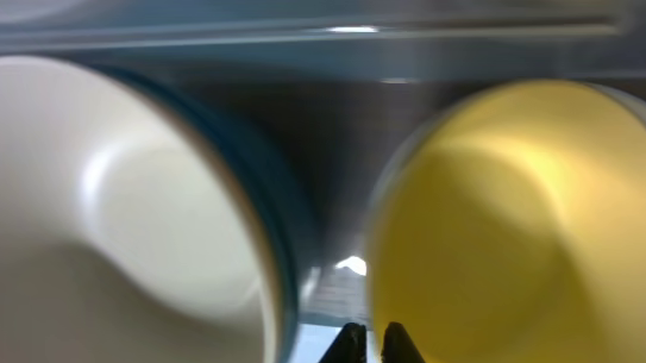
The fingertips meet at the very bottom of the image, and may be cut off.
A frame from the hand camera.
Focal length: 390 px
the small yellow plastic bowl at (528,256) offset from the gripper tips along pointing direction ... 0.077 meters
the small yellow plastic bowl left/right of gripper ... Right
